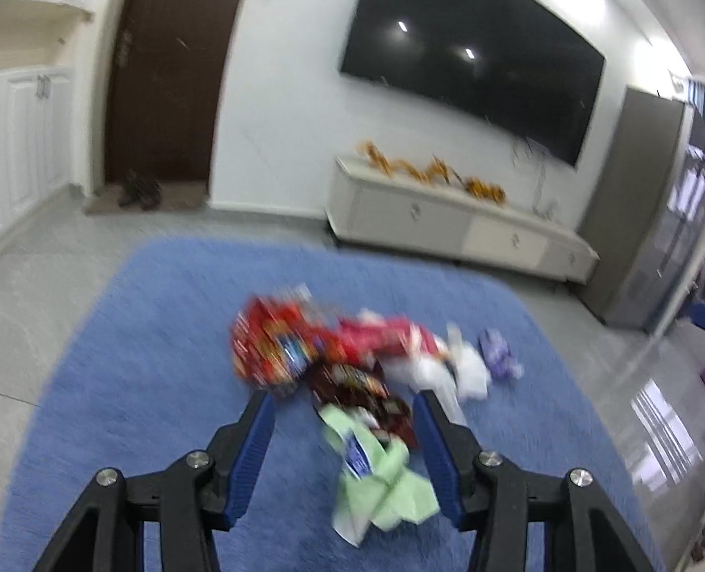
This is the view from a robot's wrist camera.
Estimate the camera's range to the blue rug at (x=165, y=326). I need it in centimetres.
Answer: 27.5
Estimate the camera's range to the purple wrapper at (x=499, y=357). I need it in centimetres.
Answer: 31.0
Estimate the camera's range to the dark wrapper at (x=354, y=384). I need it in centimetres.
Answer: 23.1
Estimate the camera's range to the spot at (x=271, y=120). I need it in centimetres.
Answer: 133.0
Estimate the camera's range to the green wrapper at (x=381, y=483). I need it in centimetres.
Answer: 16.6
